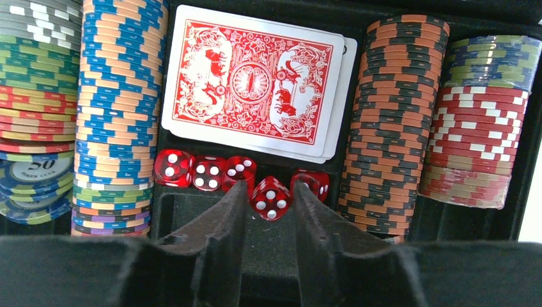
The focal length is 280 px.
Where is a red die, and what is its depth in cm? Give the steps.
Position in the image: (174, 163)
Endpoints: (154, 165), (191, 170)
Size in pixels = √((191 − 154)² + (170 − 165)²) = 37 px
Real size ≈ 2.0 cm
Distance = focal length × real size ÷ size in pixels = 280 × 2.0 ÷ 37 = 15.1 cm
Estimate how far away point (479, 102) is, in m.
0.126
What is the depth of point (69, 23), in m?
0.135
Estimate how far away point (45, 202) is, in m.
0.146
